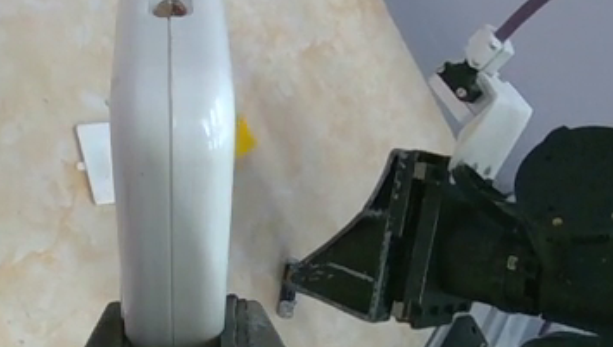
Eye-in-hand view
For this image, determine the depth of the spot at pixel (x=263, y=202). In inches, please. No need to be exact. 21
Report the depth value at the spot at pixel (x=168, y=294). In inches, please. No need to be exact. 4
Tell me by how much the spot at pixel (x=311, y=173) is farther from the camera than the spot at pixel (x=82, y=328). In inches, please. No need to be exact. 8
